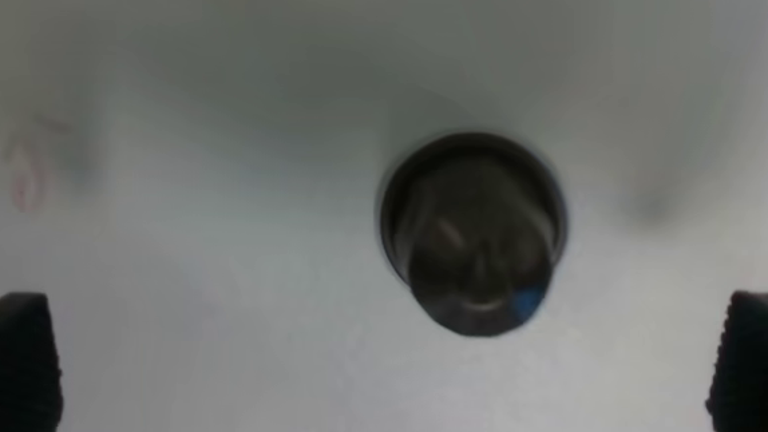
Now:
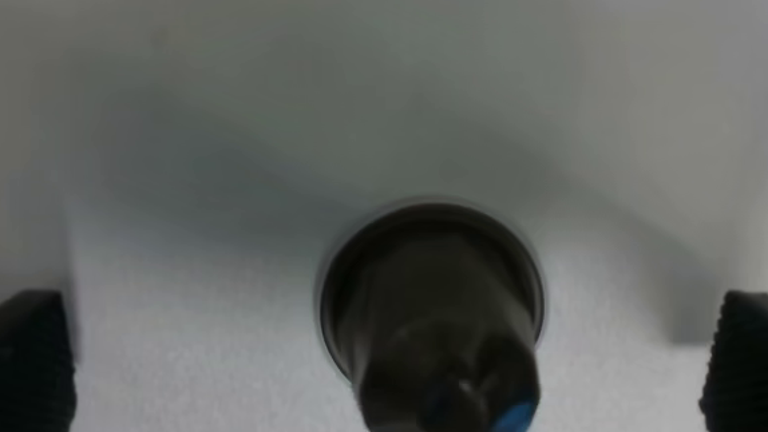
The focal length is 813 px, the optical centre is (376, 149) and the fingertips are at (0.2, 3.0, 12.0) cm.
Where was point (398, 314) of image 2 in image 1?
[437, 209]
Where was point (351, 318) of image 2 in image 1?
[404, 224]
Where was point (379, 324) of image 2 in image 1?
[423, 219]
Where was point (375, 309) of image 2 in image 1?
[421, 210]
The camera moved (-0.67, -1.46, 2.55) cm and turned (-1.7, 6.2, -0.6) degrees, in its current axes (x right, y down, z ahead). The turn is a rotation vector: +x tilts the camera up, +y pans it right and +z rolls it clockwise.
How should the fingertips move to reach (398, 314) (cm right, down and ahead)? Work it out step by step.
Match in image 1: (437, 209)
Lens distortion: small
Corrected for the turn = (437, 209) rotated by (1.7, -6.2, 0.6) degrees = (348, 185)
Parallax in y = 185 - 314 = -129 px
Pixels from centre = 185 - 149 = 36 px
Depth = (focal length * move down - pixels from centre * move ahead) / parallax = (813 * (-1.46) - 36 * 2.55) / (-129) = (-1186.98 - 91.8) / (-129) = -1278.78 / (-129) = 9.9 cm
Right of the camera = (x - centre x) * depth / focal length = (398 - 376) * 9.9 / 813 = 0.3 cm
Down from the camera = (y - centre y) * depth / focal length = (314 - 149) * 9.9 / 813 = 2.0 cm
Offset = (right, down, depth) - fingertips = (0.3, 2.0, 9.9) - (0.2, 3.0, 12.0) = (0.1, -1.0, -2.1) cm
Is that point where the fingertips would close? maybe
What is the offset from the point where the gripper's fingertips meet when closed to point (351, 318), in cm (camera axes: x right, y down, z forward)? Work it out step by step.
Match in image 1: (404, 224)
Lens distortion: small
Corrected for the turn = (404, 224) rotated by (1.7, -6.2, 0.6) degrees = (315, 200)
Parallax in y = 200 - 318 = -118 px
Pixels from centre = 200 - 149 = 51 px
Depth = (focal length * move down - pixels from centre * move ahead) / parallax = (813 * (-1.46) - 51 * 2.55) / (-118) = (-1186.98 - 130.05) / (-118) = -1317.03 / (-118) = 11.2 cm
Right of the camera = (x - centre x) * depth / focal length = (351 - 376) * 11.2 / 813 = -0.3 cm
Down from the camera = (y - centre y) * depth / focal length = (318 - 149) * 11.2 / 813 = 2.3 cm
Offset = (right, down, depth) - fingertips = (-0.3, 2.3, 11.2) - (0.2, 3.0, 12.0) = (-0.5, -0.7, -0.8) cm
Is that point where the fingertips would close? yes
